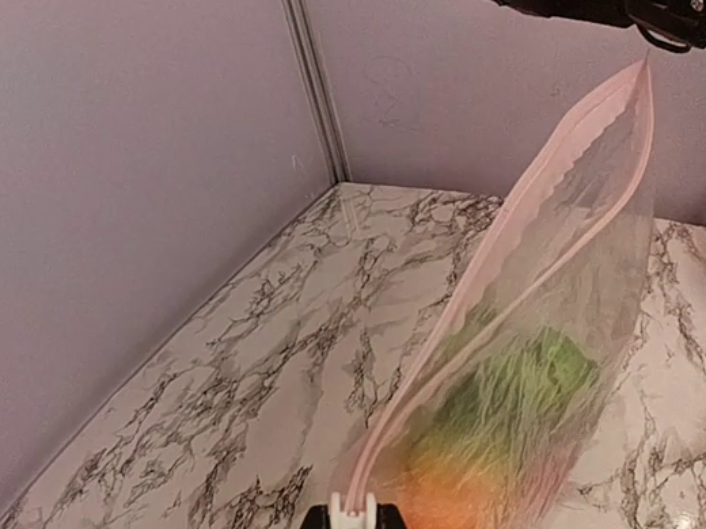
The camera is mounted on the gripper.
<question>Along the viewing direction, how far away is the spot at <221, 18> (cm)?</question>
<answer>65.9</answer>
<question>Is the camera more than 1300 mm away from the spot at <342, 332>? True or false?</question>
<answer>false</answer>
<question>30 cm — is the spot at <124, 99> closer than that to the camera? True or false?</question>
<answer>false</answer>
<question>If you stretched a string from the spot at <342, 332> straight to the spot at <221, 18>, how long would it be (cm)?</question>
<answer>53.8</answer>
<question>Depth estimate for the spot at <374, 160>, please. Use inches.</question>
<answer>36.3</answer>
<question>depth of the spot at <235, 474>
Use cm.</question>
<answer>43.0</answer>
